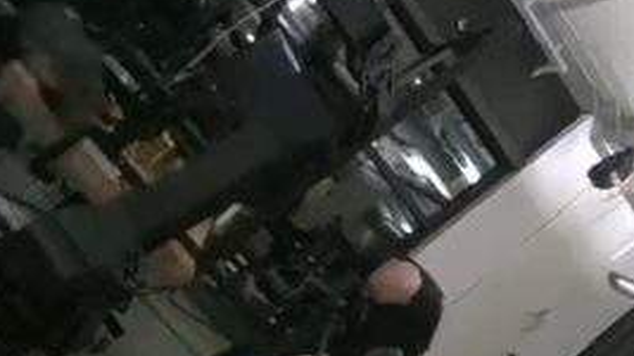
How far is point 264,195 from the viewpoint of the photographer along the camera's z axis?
2.252 feet

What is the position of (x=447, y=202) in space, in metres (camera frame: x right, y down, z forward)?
(0.887, 0.166, 5.175)

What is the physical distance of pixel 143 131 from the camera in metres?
2.156

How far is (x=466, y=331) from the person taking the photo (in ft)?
16.794

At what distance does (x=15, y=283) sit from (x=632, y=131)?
15.500 feet

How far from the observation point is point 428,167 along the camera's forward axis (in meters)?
5.219

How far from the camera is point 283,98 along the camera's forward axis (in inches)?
27.31

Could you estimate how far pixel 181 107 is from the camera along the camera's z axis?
2.209 metres

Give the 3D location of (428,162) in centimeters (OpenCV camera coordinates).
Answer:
(76.3, -10.5, 522.2)

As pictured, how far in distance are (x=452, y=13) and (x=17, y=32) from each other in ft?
16.622

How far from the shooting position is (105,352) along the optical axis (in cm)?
340.5

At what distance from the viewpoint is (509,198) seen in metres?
5.176

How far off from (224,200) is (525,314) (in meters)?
4.765

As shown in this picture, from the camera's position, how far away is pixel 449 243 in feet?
16.996

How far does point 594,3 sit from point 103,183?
334.0 cm

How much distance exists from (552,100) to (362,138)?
15.842 feet

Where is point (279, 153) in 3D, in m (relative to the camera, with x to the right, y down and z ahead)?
(-0.028, -0.020, 0.674)
